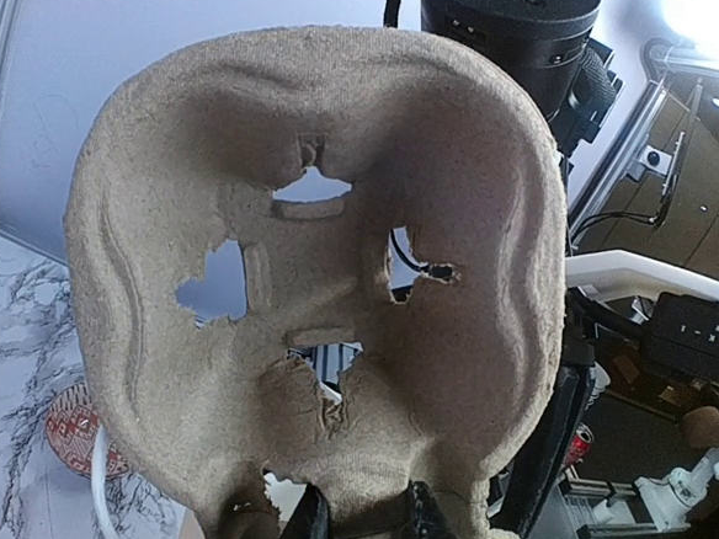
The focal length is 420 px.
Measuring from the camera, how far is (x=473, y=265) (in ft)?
0.295

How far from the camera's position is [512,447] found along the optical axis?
0.084m

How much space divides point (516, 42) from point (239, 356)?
11.8 cm

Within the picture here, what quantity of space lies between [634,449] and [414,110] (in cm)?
340.2

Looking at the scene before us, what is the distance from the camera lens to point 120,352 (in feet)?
0.237

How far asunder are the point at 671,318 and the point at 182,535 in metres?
0.447

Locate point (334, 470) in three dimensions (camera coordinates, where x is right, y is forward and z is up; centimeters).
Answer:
(-0.6, 8.3, -4.4)

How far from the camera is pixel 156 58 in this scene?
514 mm

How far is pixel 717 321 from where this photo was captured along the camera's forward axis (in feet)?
0.307

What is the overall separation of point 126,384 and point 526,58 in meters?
0.132

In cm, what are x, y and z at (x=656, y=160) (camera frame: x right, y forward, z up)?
(48.6, 54.6, 18.3)

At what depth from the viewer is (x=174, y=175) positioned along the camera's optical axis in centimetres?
8.3

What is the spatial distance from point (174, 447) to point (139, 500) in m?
0.387

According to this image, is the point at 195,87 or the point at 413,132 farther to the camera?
the point at 413,132

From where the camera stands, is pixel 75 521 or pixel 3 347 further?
pixel 3 347

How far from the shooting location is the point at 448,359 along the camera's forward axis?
9.8cm

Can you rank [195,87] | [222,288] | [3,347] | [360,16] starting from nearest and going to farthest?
[195,87] < [3,347] < [360,16] < [222,288]

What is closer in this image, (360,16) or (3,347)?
(3,347)

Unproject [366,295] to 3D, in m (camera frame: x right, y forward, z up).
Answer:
(0.002, 0.120, -0.008)

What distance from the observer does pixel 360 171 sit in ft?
0.346

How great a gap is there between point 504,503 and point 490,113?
0.467 ft

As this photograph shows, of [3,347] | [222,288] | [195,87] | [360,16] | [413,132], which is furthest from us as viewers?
[222,288]

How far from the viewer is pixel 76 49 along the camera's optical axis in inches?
19.37
